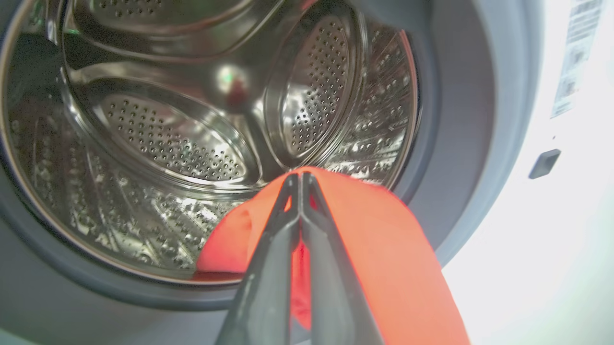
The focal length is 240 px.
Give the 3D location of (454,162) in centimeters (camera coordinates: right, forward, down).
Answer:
(12.5, 19.8, -0.4)

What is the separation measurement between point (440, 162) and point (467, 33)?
0.11m

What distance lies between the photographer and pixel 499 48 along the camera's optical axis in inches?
4.70

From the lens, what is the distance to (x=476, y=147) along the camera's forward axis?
0.17 meters

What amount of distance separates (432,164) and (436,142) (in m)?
0.02

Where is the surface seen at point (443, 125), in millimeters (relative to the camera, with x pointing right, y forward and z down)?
(117, 199, -35)

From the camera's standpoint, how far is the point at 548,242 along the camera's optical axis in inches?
8.07

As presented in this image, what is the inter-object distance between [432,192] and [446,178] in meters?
0.02

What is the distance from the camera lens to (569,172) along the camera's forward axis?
169 mm

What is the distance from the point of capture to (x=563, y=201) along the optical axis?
18.7 centimetres

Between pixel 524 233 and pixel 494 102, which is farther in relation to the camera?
pixel 524 233

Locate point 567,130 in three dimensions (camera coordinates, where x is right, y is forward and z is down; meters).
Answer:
(0.169, 0.144, -0.024)

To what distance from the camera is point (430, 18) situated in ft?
0.46

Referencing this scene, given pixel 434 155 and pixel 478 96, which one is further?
pixel 434 155

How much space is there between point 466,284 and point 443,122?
0.17 m

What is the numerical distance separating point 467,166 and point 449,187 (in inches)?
1.10

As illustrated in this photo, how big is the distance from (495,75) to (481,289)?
0.23 meters

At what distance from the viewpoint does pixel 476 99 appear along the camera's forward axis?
0.16 metres

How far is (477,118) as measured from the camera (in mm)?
163

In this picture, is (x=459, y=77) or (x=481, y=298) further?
(x=481, y=298)

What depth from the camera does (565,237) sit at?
0.20 metres
